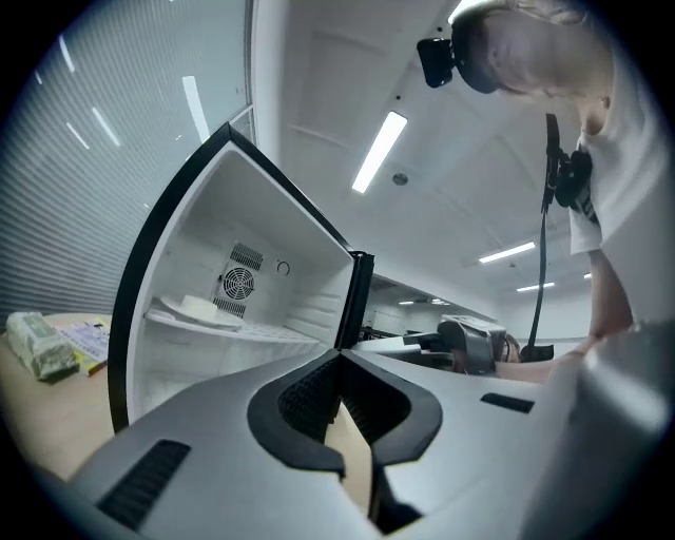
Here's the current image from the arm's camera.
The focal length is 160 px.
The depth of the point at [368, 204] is 312 cm.
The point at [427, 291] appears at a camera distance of 366 cm.
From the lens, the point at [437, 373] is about 7 cm away.
